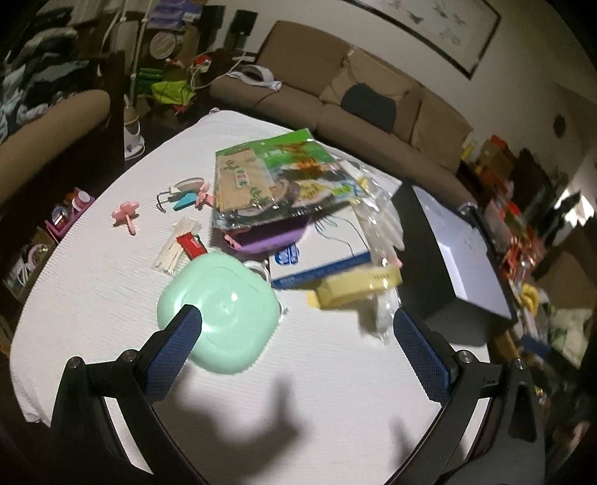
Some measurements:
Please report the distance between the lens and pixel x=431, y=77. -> 129.3 centimetres
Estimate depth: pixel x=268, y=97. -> 97.6 centimetres
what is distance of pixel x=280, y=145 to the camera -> 44.8 centimetres
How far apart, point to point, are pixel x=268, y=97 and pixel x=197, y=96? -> 43.8 centimetres
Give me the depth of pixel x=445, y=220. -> 53.0 centimetres
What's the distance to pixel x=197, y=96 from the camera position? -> 103.1 centimetres
